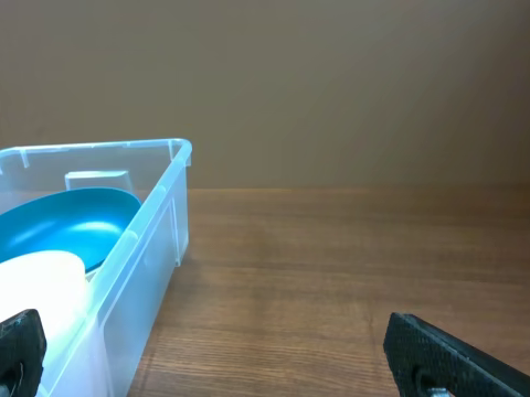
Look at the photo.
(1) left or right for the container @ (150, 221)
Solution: left
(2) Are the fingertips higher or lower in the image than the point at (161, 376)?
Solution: higher
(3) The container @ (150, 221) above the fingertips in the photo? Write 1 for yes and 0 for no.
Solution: 1
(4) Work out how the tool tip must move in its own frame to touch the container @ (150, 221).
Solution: left 5.5 cm / down 5.4 cm / forward 16.0 cm
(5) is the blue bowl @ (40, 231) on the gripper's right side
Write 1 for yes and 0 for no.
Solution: 0
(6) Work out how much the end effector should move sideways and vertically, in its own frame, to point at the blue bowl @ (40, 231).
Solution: left 23.5 cm / down 15.6 cm
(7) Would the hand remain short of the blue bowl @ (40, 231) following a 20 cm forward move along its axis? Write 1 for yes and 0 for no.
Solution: 1
